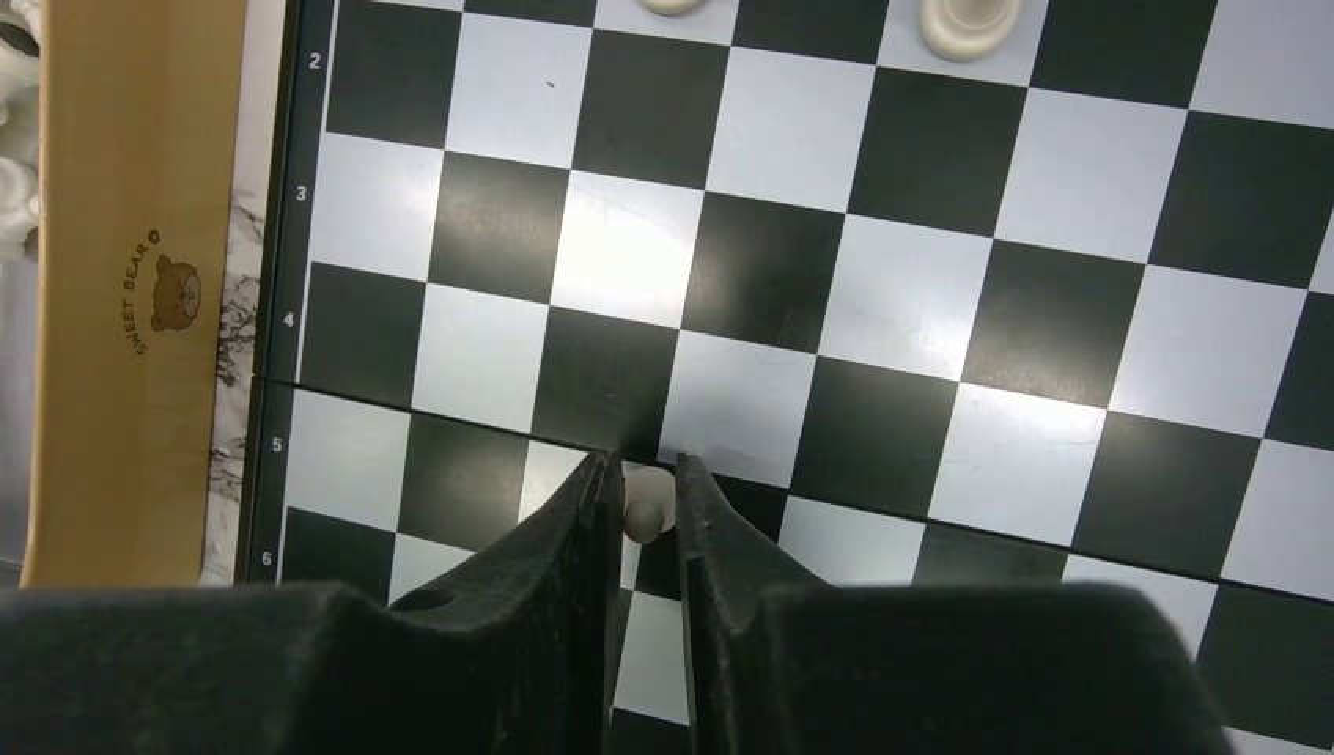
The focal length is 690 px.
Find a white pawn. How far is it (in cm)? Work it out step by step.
Location: (650, 483)
Opposite edges: (650, 467), (650, 541)
Apparent span = 541 - 467 = 74 px
Real span ≈ 1.7 cm
Depth = focal length * real span / apparent span = 690 * 1.7 / 74 = 15.9 cm
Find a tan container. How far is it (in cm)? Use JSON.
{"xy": [140, 55], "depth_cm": 15.6}
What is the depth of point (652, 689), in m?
0.17
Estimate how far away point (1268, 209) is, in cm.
13.8
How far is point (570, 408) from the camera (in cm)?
16.4
